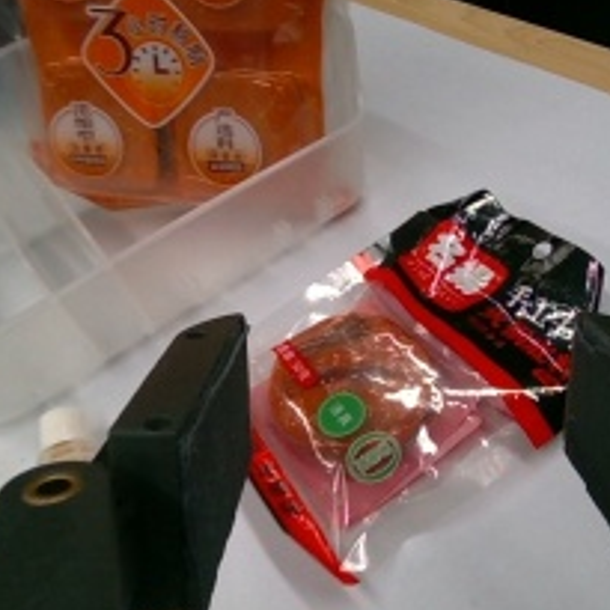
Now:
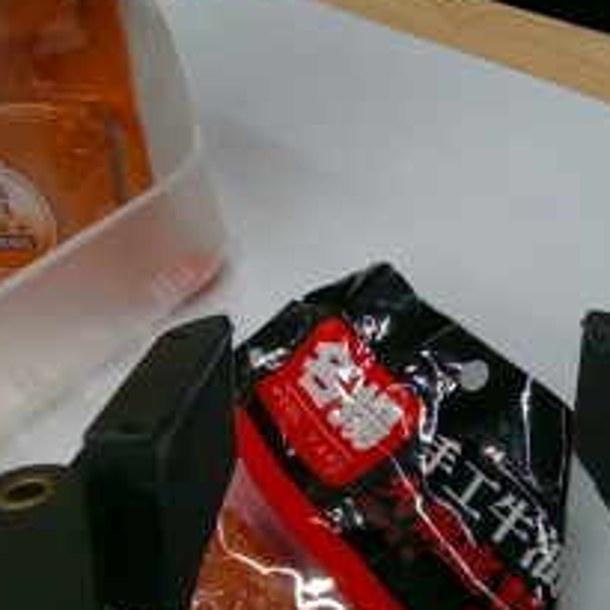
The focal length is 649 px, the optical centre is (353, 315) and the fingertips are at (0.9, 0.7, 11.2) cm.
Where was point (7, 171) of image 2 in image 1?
[236, 117]
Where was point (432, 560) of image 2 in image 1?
[515, 347]
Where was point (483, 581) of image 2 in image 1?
[549, 355]
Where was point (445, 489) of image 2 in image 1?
[522, 312]
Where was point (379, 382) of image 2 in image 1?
[479, 258]
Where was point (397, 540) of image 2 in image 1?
[492, 337]
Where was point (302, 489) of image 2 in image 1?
[431, 313]
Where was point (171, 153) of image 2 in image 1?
[341, 115]
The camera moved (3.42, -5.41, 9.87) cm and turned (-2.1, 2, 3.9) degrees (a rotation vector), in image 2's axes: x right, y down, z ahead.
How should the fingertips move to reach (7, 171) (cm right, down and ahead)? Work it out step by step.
In image 1: (236, 117)
Lens distortion: small
With the camera's turn undone = (236, 117) rotated by (2.1, -2, -3.9) degrees = (197, 99)
Shift in x = 197 - 7 = 190 px
Pixels from centre = 197 - 353 = -156 px
Depth = (focal length × move right - pixels from centre × move ahead) / shift = (649 × 3.42 - (-156) × 9.87) / 190 = (2219.58 - (-1539.72)) / 190 = 3759.3 / 190 = 19.8 cm
Right of the camera = (x - centre x) × depth / focal length = (7 - 353) × 19.8 / 649 = -10.6 cm
Down from the camera = (y - centre y) × depth / focal length = (171 - 315) × 19.8 / 649 = -4.4 cm
Offset = (right, down, depth) - fingertips = (-10.6, -4.4, 19.8) - (0.9, 0.7, 11.2) = (-11.5, -5.1, 8.6) cm
Would closing now pinch that exact spot? no
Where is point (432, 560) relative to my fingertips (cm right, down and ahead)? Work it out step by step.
In image 1: (515, 347)
Lens distortion: small
With the camera's turn undone = (515, 347) rotated by (2.1, -2, -3.9) degrees = (492, 313)
Shift in y = 313 - 560 = -247 px
Pixels from centre = 313 - 315 = -2 px
Depth = (focal length × move down - pixels from centre × move ahead) / shift = (649 × (-5.41) - (-2) × 9.87) / (-247) = (-3511.09 - (-19.74)) / (-247) = -3491.35 / (-247) = 14.1 cm
Right of the camera = (x - centre x) × depth / focal length = (432 - 353) × 14.1 / 649 = 1.7 cm
Down from the camera = (y - centre y) × depth / focal length = (560 - 315) × 14.1 / 649 = 5.3 cm
Offset = (right, down, depth) - fingertips = (1.7, 5.3, 14.1) - (0.9, 0.7, 11.2) = (0.8, 4.6, 2.9) cm
Would closing now pinch that exact spot? no
